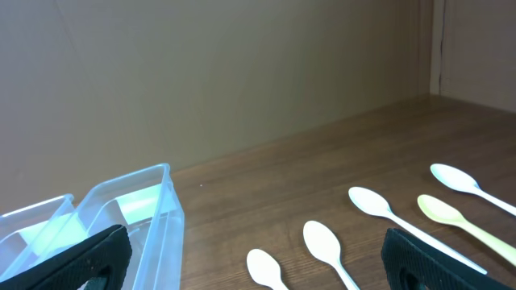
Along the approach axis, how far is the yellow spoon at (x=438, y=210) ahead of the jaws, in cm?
Approx. 18 cm.
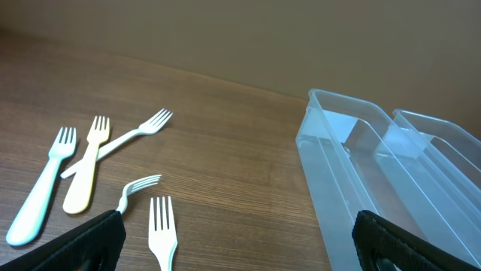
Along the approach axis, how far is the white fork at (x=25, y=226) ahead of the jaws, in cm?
Approx. 9 cm.
